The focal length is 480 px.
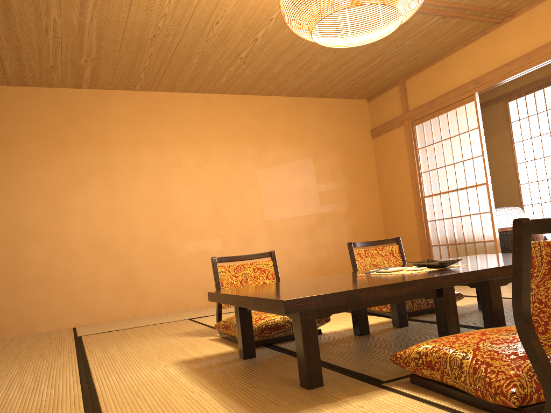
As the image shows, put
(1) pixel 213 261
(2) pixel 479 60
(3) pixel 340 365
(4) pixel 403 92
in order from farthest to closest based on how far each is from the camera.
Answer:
1. (4) pixel 403 92
2. (2) pixel 479 60
3. (1) pixel 213 261
4. (3) pixel 340 365

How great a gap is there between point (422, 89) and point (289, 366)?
14.4 ft

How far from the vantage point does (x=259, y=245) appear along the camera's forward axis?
18.8ft

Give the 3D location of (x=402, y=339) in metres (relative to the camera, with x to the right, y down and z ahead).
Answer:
(0.67, 0.65, 2.52)

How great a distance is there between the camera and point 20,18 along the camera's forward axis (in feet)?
11.9

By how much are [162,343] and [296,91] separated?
3.78 m

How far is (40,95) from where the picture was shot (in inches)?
195

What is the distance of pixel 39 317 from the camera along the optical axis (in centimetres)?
471

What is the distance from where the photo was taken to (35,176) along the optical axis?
4840 millimetres

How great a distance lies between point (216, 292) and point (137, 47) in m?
2.80

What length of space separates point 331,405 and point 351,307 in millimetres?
449

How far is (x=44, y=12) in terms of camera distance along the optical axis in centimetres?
357

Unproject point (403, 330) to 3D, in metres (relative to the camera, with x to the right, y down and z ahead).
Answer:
(0.73, 0.66, 2.74)

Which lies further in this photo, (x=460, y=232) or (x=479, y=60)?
(x=460, y=232)

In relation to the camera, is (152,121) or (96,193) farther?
(152,121)

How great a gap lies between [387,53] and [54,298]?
14.0 ft

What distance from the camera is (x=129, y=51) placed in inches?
172

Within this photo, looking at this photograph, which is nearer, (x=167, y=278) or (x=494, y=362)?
(x=494, y=362)

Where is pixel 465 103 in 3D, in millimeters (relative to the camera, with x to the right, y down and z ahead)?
(2029, -1201, 5089)

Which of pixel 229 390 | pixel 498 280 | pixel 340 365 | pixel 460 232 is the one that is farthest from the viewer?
pixel 460 232

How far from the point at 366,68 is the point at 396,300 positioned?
13.1 ft

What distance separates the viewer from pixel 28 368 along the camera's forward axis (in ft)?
9.36

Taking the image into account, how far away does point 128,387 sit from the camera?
213 centimetres
